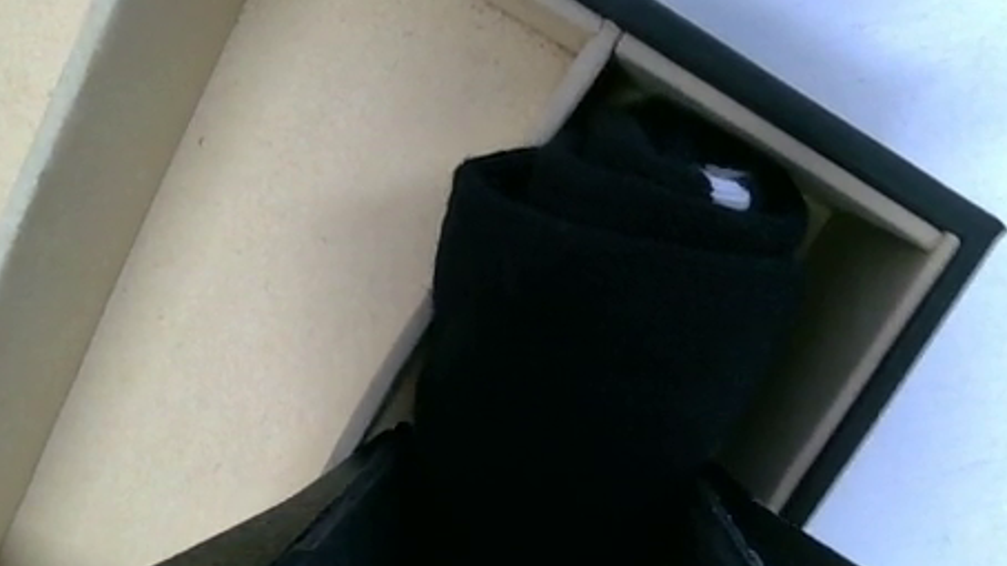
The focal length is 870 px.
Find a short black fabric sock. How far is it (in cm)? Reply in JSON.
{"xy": [613, 311], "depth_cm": 11.1}
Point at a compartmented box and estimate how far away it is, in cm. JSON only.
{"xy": [322, 23], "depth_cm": 15.5}
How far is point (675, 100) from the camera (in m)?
0.126
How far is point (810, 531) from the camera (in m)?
0.193
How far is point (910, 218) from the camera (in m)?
0.127
